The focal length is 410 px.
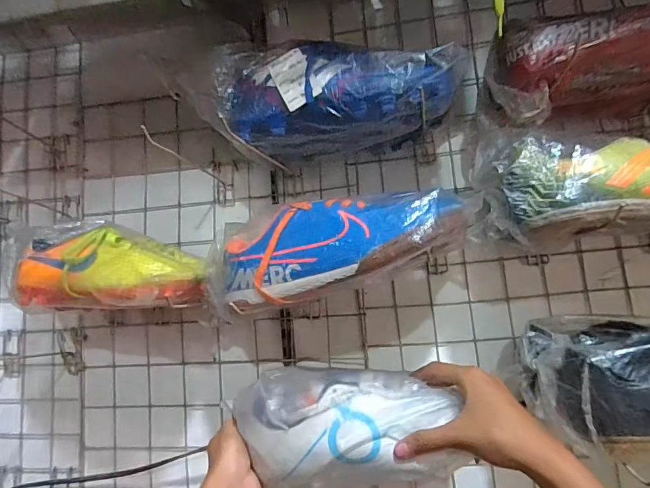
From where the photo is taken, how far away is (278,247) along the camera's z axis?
15.80 inches

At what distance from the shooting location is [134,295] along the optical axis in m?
0.394

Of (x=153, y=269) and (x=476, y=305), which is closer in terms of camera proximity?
(x=153, y=269)

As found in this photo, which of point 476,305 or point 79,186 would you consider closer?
point 476,305

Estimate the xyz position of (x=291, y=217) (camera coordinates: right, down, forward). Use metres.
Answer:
(-0.034, -0.027, 0.407)

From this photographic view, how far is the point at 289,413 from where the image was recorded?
389 mm

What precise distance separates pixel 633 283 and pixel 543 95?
284 millimetres

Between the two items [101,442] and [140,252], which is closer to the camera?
[140,252]

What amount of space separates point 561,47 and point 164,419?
68.2cm

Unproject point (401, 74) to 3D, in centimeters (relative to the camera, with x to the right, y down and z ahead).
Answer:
(7.4, -16.4, 39.3)

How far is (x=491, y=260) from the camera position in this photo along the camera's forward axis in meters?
0.553

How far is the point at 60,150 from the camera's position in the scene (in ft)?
2.143

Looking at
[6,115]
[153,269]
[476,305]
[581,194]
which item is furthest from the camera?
[6,115]

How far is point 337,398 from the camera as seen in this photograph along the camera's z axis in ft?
1.268

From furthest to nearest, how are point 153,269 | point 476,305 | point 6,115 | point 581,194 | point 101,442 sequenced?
point 6,115
point 101,442
point 476,305
point 153,269
point 581,194

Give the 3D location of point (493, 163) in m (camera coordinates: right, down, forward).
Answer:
(0.174, -0.083, 0.420)

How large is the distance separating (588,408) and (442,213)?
23.1 centimetres

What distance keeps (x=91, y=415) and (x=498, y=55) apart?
2.422 ft

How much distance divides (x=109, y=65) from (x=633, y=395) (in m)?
0.807

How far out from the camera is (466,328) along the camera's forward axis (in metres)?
0.552

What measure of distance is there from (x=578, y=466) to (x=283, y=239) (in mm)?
294

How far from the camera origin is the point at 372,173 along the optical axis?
1.926 ft

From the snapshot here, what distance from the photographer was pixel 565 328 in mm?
447
